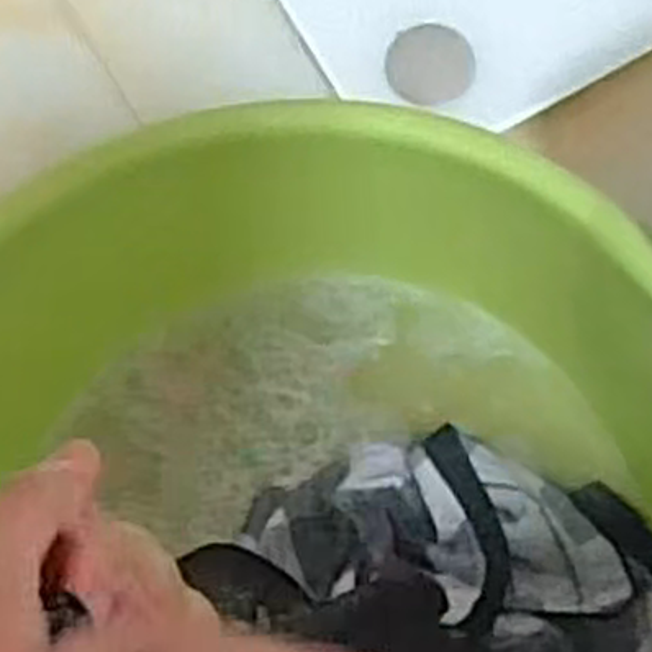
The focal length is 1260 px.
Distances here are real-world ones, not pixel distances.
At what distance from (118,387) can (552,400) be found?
9.79 inches

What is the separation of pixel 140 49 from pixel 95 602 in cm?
60.9

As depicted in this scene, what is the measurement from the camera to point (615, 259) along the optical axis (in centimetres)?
60.1

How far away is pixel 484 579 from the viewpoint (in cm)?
66.1

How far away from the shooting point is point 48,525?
0.995 feet

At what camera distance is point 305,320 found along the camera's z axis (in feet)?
2.47

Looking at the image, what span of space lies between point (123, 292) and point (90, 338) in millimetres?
32

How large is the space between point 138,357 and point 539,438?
0.23 meters

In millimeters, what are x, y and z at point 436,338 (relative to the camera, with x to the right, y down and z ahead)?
(65, 7, 736)

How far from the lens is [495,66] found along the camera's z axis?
77.7 centimetres

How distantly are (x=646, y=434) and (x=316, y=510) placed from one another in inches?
7.20

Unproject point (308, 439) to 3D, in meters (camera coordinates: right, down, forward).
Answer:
(-0.009, 0.064, 0.716)

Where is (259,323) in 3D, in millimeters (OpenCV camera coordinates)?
(-38, -1, 746)

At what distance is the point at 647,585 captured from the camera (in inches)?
26.83

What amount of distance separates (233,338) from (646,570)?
27.1cm

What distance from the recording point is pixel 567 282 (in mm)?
635

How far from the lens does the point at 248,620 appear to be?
1.480 feet

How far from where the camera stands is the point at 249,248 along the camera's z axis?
0.71m
